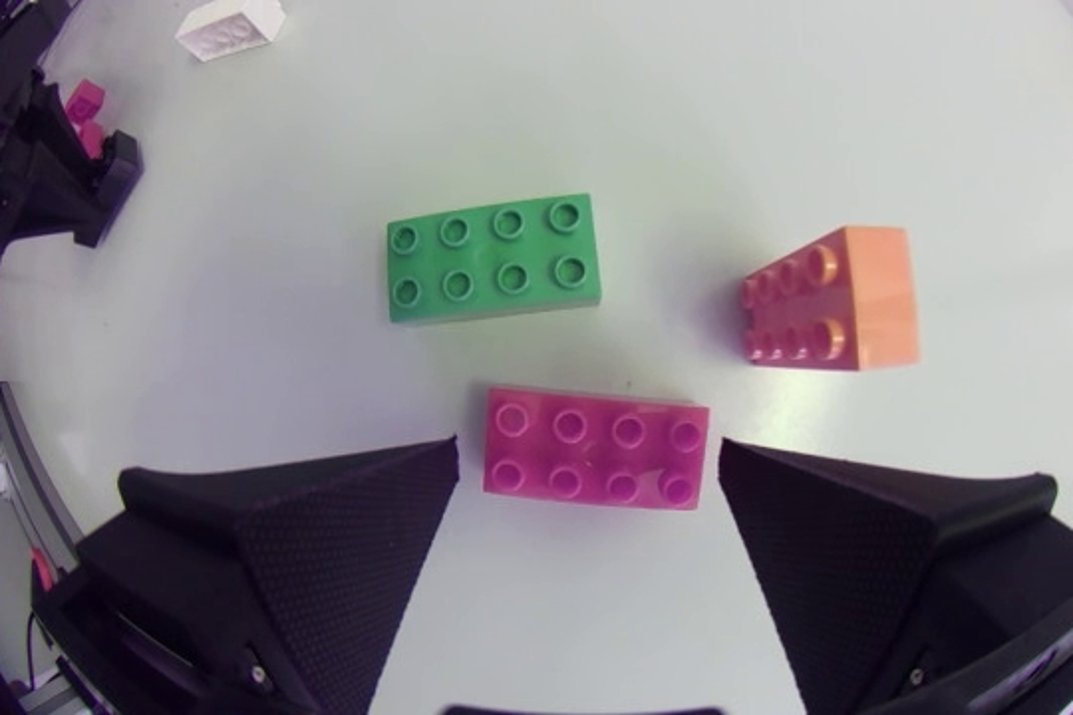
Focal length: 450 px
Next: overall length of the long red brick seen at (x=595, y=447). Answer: 6.2 cm.
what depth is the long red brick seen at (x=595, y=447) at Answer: 12.3 cm.
